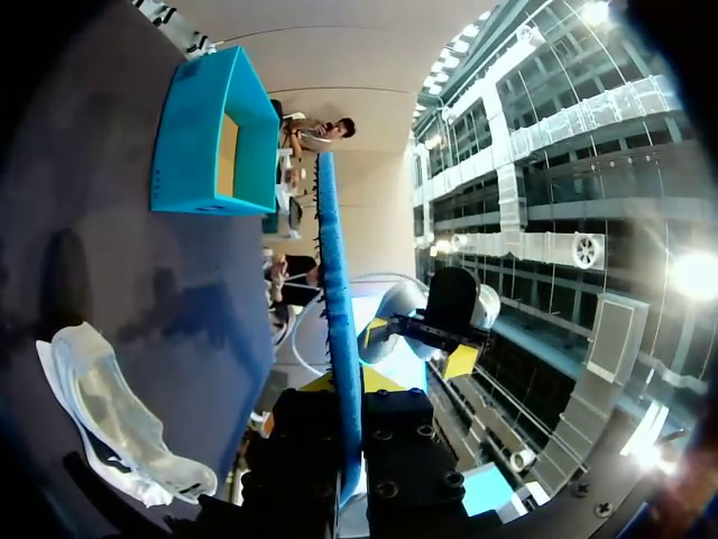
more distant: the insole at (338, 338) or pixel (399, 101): pixel (399, 101)
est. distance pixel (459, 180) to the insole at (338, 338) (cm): 560.4
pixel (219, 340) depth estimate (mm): 529
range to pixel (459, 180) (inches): 184.8
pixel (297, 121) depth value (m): 1.858
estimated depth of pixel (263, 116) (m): 0.530
